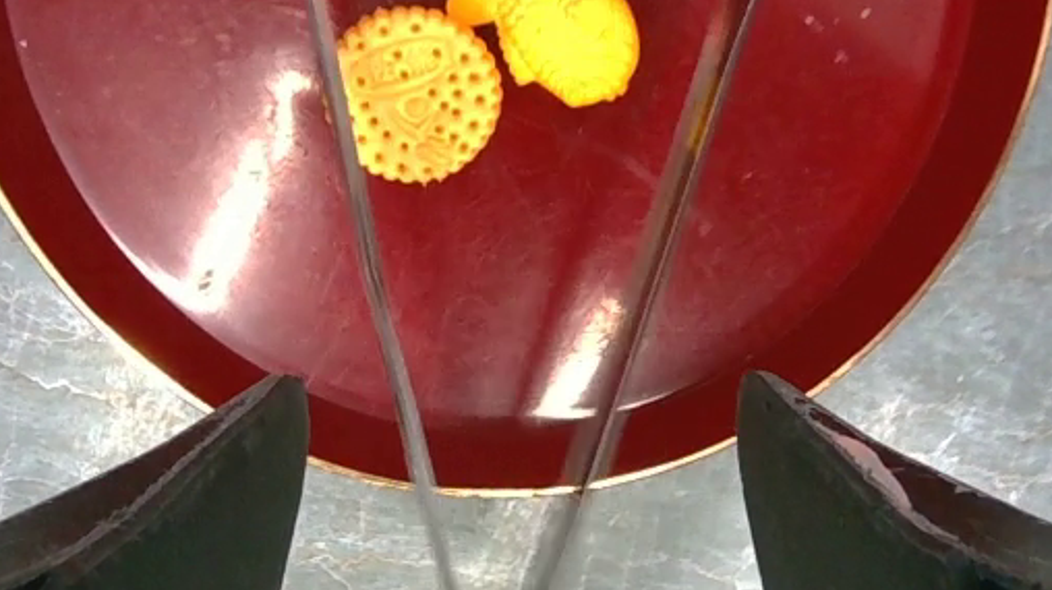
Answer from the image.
in camera coordinates (x right, y up, z forward), what is the position of the round yellow biscuit? use inches. Answer: (-1.2, 2.3, 9.5)
